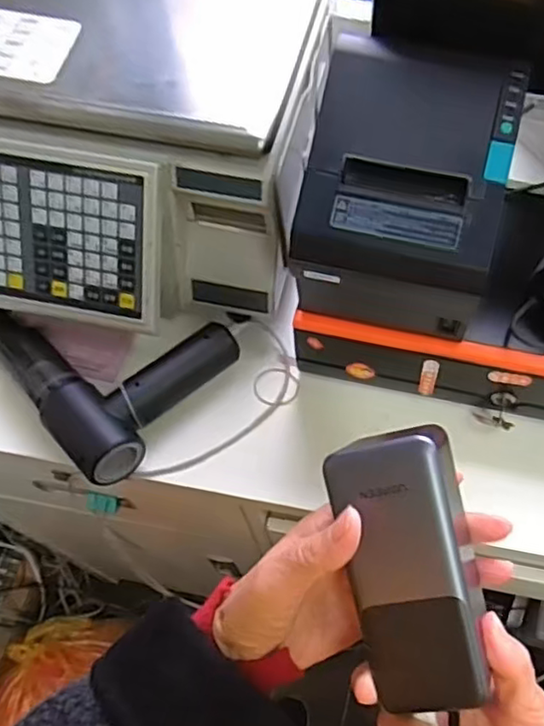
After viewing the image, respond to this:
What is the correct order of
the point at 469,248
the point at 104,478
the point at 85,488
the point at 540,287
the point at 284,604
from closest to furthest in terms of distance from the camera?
the point at 284,604 → the point at 469,248 → the point at 540,287 → the point at 104,478 → the point at 85,488

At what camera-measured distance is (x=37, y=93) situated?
1.942 ft

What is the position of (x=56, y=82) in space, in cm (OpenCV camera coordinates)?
(-17.1, -22.2, 59.6)

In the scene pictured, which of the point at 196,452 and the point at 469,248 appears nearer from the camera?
the point at 469,248

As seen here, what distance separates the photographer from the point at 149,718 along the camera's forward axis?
28.8cm

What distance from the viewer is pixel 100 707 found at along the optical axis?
0.30 metres

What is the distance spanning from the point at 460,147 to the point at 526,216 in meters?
0.22

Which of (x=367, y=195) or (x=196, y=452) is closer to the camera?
(x=367, y=195)

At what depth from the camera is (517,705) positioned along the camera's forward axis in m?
0.28

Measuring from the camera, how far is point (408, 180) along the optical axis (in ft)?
1.60

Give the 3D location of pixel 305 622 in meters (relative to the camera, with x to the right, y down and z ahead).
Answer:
(0.018, 0.139, 0.325)

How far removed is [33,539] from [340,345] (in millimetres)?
816

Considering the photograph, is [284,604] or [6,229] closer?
[284,604]

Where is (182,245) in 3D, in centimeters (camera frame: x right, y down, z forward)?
(-7.9, -10.3, 63.4)

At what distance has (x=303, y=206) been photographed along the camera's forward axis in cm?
49.2

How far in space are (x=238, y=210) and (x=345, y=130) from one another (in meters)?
0.14

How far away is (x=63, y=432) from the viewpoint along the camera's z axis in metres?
0.59

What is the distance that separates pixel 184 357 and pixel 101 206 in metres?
0.14

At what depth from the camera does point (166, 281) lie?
64.0cm

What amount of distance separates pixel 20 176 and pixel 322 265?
277mm

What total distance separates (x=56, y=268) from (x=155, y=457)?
18.8 centimetres

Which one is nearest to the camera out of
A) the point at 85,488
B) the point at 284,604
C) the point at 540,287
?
the point at 284,604

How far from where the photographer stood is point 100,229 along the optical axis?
0.60 metres
